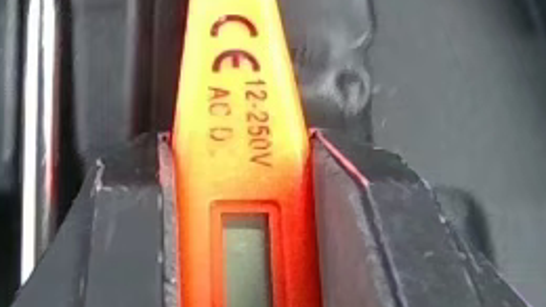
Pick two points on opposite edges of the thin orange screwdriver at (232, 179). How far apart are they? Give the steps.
Physical size ≈ 1.5 cm
Opposite edges: (177, 180), (310, 178)
Apparent size = sqrt((310 - 177)^2 + (180 - 178)^2) = 133 px
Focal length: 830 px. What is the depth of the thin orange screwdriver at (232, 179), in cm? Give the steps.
Depth = focal length * physical size / apparent size = 830 * 1.5 / 133 = 9.4 cm
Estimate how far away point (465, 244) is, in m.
0.073
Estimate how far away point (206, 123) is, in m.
0.096
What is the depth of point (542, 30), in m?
0.131
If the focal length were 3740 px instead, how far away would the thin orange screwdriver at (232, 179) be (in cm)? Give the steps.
Depth = focal length * physical size / apparent size = 3740 * 1.5 / 133 = 42.2 cm
